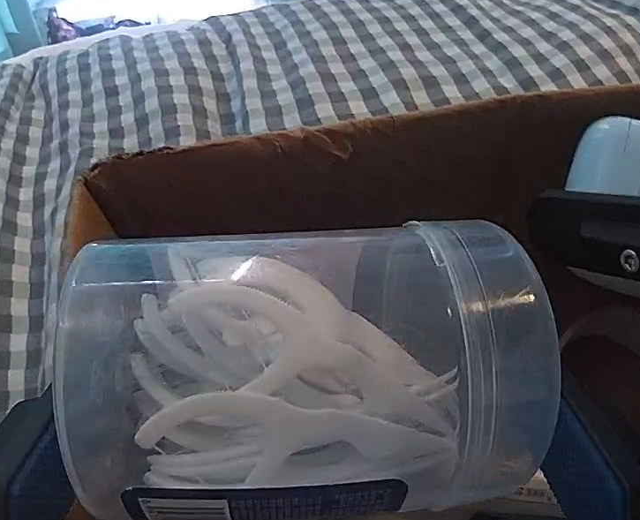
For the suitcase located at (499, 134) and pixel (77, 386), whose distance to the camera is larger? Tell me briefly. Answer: I don't see any suitcase in this image.
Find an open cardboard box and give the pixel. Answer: (389, 146)
